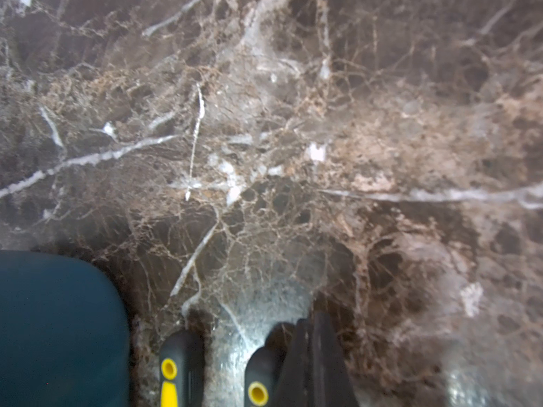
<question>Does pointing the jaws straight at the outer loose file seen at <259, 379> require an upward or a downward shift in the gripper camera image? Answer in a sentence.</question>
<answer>To aim directly at the outer loose file seen at <259, 379>, the end effector must shift, in its own camera frame, down.</answer>
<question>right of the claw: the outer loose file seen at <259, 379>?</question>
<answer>no</answer>
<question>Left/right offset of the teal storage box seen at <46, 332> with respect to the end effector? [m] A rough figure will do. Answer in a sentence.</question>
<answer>With respect to the gripper tips, the lateral displacement of the teal storage box seen at <46, 332> is 0.10m to the left.</answer>
